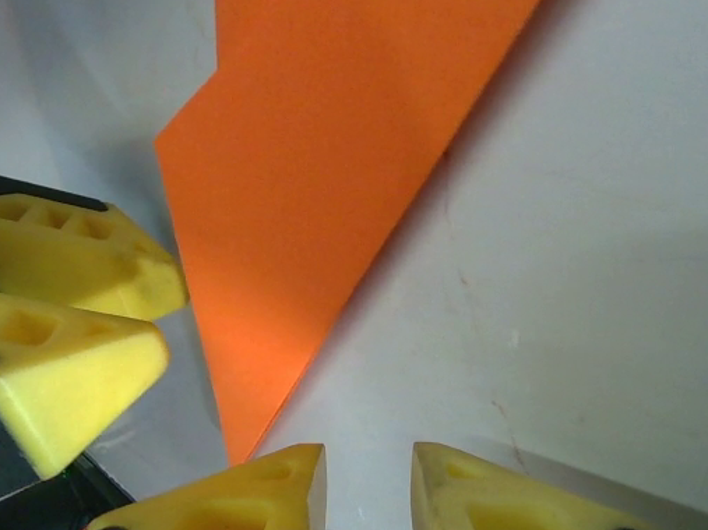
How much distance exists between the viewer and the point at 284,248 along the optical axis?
5.08 inches

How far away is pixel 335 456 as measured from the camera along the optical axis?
0.149 m

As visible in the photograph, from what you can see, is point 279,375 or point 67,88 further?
point 67,88

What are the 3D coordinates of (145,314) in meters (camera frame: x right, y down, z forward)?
(-0.063, 0.015, 0.168)

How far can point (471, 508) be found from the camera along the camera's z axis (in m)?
0.069

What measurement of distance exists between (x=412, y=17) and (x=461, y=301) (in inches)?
1.95

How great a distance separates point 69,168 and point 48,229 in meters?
0.107

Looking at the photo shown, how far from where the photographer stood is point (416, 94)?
0.093 meters

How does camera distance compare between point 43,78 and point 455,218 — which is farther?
point 43,78

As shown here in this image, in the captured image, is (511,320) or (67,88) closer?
(511,320)

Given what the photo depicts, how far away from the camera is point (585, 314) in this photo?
83 mm

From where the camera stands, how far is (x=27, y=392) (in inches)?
4.61

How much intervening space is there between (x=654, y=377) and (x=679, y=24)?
0.154ft

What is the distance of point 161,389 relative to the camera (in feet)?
0.808

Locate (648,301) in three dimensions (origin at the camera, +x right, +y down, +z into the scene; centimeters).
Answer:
(4.1, 0.5, 7.5)

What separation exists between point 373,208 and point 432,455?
0.157ft

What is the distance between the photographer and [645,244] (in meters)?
0.074

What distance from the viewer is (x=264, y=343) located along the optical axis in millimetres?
147

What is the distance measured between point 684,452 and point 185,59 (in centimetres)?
14.2

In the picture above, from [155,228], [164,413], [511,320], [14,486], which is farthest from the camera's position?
[164,413]

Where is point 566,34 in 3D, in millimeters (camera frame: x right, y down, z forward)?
(29, -31, 73)

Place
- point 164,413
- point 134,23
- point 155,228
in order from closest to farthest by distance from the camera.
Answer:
1. point 134,23
2. point 155,228
3. point 164,413
